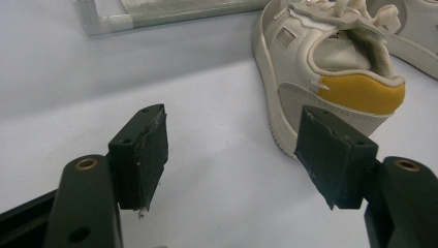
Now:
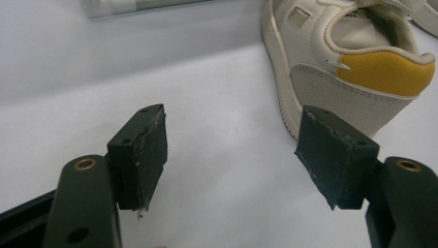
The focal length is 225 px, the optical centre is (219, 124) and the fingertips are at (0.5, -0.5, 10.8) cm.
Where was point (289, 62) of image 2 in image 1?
[277, 79]
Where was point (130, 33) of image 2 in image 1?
[128, 50]
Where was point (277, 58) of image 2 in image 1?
[266, 74]
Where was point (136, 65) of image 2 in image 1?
[133, 81]
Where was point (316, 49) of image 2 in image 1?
[300, 70]
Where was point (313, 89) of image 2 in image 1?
[298, 106]
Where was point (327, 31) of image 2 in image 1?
[310, 53]
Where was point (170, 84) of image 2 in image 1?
[165, 99]
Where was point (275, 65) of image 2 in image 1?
[264, 81]
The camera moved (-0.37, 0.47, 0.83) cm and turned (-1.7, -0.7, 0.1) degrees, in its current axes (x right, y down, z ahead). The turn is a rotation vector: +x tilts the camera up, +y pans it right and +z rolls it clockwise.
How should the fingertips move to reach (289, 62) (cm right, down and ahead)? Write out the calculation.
Same point in image 1: (277, 79)
Lens distortion: small
With the camera's turn undone = (277, 79) rotated by (1.7, 0.7, -0.1) degrees = (280, 72)
Disparity in y = 72 - 62 = 10 px
Pixels from centre = 72 - 124 = -52 px
Depth = (focal length · move down - pixels from centre · move ahead) / disparity = (225 · 0.47 - (-52) · 0.83) / 10 = (105.75 - (-43.16)) / 10 = 148.91 / 10 = 14.9 cm
Right of the camera = (x - centre x) · depth / focal length = (289 - 219) · 14.9 / 225 = 4.6 cm
Down from the camera = (y - centre y) · depth / focal length = (62 - 124) · 14.9 / 225 = -4.1 cm
Offset = (right, down, depth) - fingertips = (4.6, -4.1, 14.9) - (0.5, -0.5, 10.8) = (4.1, -3.6, 4.1) cm
Between the fingers? no
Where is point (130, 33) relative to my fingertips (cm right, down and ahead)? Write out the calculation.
Same point in image 1: (128, 50)
Lens distortion: small
With the camera's turn undone = (128, 50) rotated by (1.7, 0.7, -0.1) degrees = (130, 43)
Disparity in y = 43 - 33 = 10 px
Pixels from centre = 43 - 124 = -81 px
Depth = (focal length · move down - pixels from centre · move ahead) / disparity = (225 · 0.47 - (-81) · 0.83) / 10 = (105.75 - (-67.23)) / 10 = 172.98 / 10 = 17.3 cm
Right of the camera = (x - centre x) · depth / focal length = (130 - 219) · 17.3 / 225 = -6.8 cm
Down from the camera = (y - centre y) · depth / focal length = (33 - 124) · 17.3 / 225 = -7.0 cm
Offset = (right, down, depth) - fingertips = (-6.8, -7.0, 17.3) - (0.5, -0.5, 10.8) = (-7.3, -6.5, 6.5) cm
Between the fingers? no
